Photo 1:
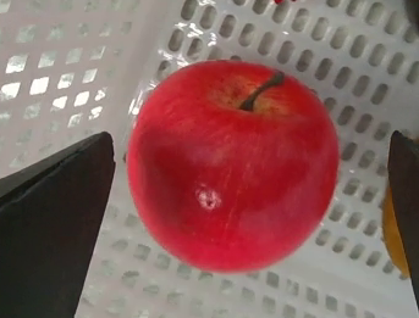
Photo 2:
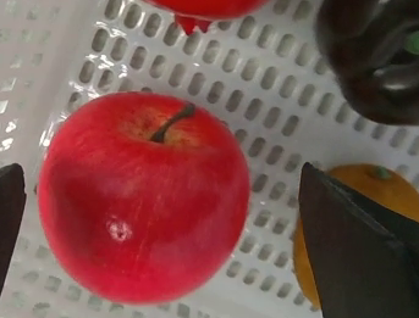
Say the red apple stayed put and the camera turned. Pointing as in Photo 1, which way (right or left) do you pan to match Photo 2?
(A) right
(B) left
A
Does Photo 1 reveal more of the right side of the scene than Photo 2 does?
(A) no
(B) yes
A
